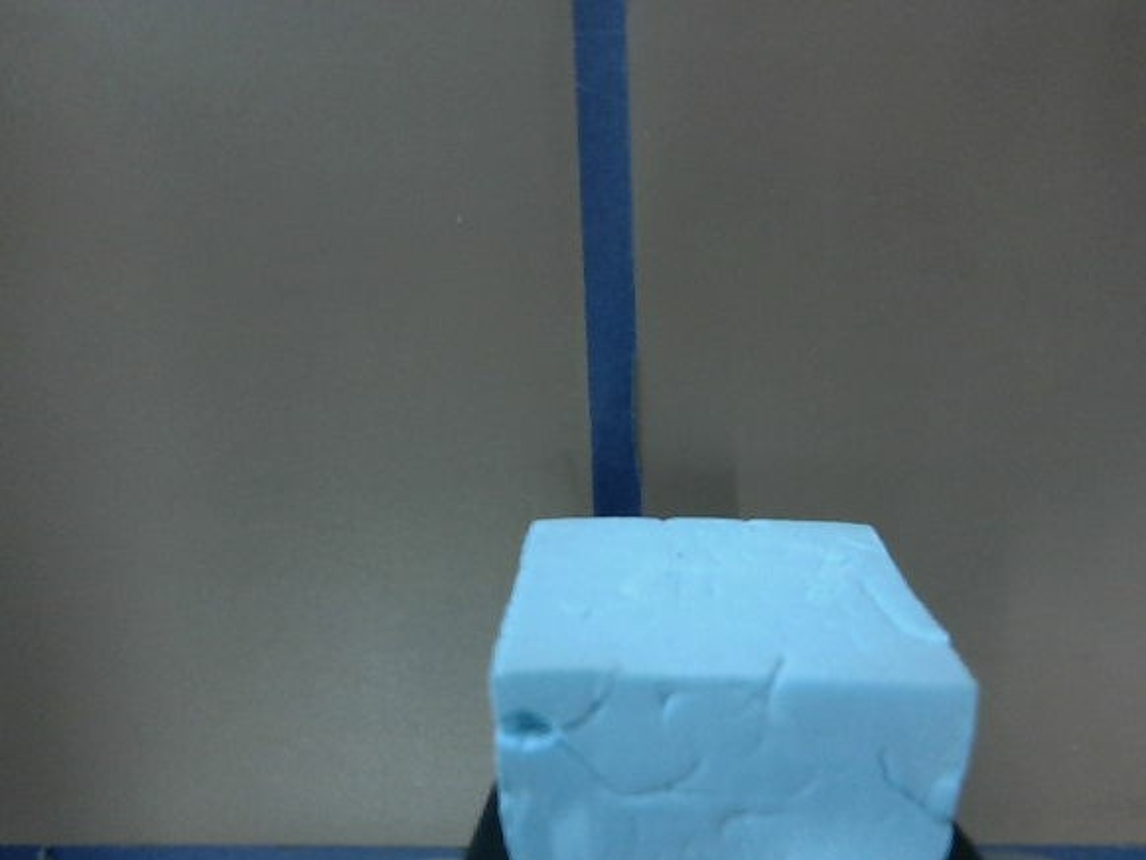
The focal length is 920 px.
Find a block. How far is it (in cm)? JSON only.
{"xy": [734, 701], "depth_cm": 11.4}
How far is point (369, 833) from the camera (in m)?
0.208
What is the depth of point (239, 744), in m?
0.207
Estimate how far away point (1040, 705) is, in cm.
19.2
